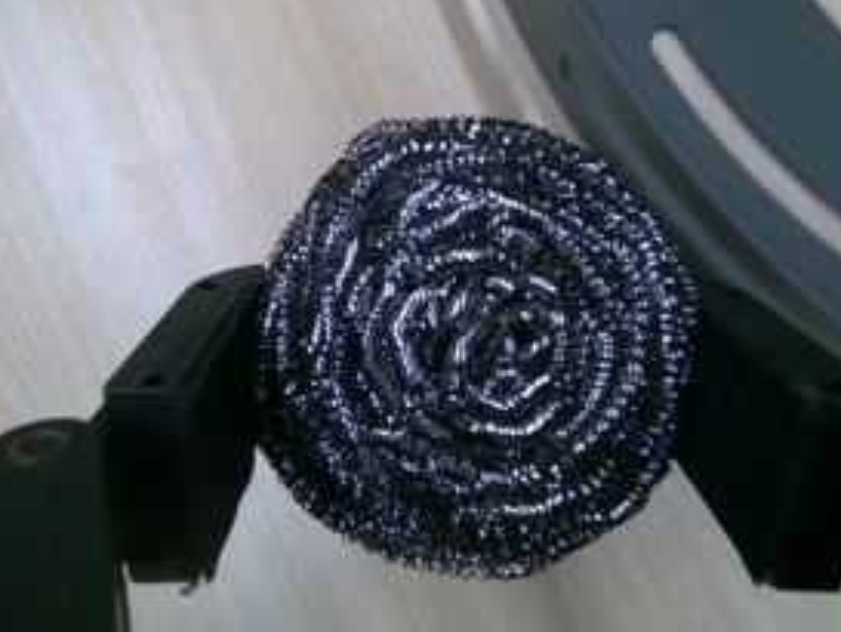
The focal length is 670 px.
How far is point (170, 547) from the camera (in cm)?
7.0
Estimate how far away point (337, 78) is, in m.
0.171
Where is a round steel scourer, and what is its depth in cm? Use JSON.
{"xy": [482, 306], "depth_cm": 7.9}
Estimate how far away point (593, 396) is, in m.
0.080
